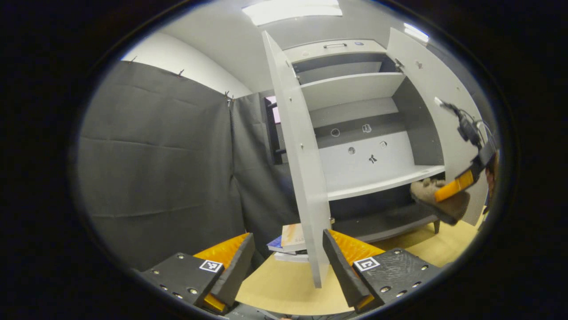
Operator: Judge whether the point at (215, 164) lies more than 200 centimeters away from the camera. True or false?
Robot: false
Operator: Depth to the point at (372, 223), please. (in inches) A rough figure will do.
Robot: Roughly 17 inches from the viewpoint.
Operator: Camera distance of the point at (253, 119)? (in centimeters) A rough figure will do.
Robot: 120 centimeters, roughly.
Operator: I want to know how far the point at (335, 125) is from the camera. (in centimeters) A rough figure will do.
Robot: That's 68 centimeters.
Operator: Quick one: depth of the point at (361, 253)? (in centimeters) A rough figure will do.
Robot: Looks like 8 centimeters.
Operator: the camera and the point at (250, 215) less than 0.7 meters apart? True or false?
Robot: false
